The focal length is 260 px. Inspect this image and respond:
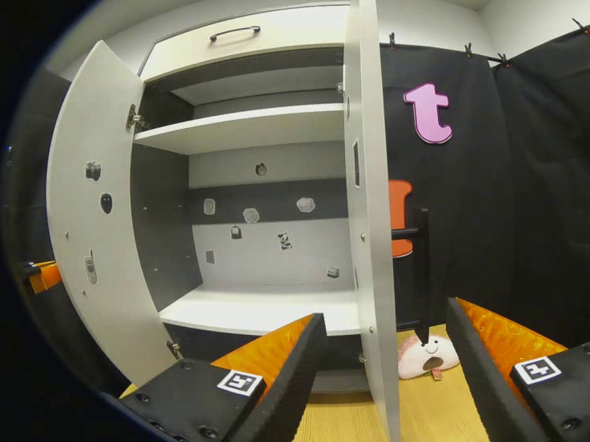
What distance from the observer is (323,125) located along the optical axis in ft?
0.693

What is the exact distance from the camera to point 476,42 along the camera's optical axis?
499 millimetres

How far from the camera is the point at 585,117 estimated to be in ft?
0.508

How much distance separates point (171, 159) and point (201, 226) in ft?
0.325

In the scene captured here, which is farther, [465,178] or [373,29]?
[465,178]

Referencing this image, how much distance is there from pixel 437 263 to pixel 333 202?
239mm

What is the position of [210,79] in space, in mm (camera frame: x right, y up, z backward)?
(-103, 158, -221)

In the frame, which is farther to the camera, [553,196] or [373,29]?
[553,196]

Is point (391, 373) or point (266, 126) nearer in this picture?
point (391, 373)

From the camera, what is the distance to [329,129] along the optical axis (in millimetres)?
224

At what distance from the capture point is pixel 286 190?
293 mm

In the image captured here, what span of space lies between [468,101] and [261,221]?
1.408ft

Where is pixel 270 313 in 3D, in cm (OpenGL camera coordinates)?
(-2.9, -10.0, -23.3)

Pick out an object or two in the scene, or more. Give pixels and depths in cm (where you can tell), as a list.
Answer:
- bottom board [265,308]: 24.5 cm
- pink plush toy [427,356]: 24.2 cm
- closed drawer [250,43]: 17.4 cm
- wooden floor [345,439]

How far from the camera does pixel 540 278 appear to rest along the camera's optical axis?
0.273 metres

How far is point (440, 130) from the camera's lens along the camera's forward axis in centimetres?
35.3

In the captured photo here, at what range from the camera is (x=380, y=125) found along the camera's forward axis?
65 mm

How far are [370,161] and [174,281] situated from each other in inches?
10.82
